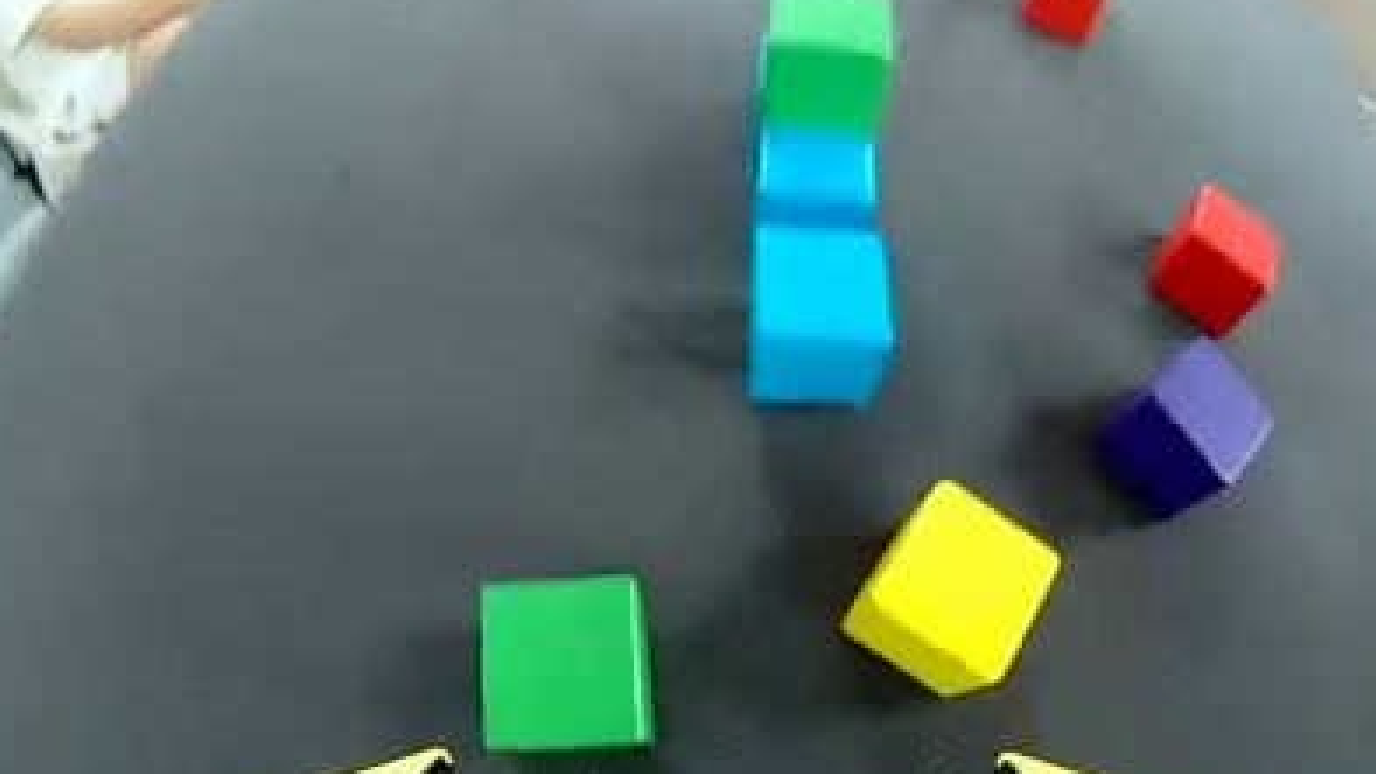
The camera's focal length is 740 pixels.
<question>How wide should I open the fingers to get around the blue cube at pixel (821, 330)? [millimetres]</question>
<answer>30 mm</answer>
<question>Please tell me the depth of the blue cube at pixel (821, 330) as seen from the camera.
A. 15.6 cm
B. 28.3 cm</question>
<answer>A. 15.6 cm</answer>
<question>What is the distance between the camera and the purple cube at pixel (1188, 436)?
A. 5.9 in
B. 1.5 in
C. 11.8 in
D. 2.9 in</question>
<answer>A. 5.9 in</answer>
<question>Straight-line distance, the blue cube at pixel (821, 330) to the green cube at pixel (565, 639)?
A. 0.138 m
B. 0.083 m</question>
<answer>B. 0.083 m</answer>
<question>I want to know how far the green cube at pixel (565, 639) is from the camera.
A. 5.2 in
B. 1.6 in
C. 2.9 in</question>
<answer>A. 5.2 in</answer>
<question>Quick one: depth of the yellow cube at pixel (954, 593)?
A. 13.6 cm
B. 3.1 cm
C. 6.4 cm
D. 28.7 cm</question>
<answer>A. 13.6 cm</answer>
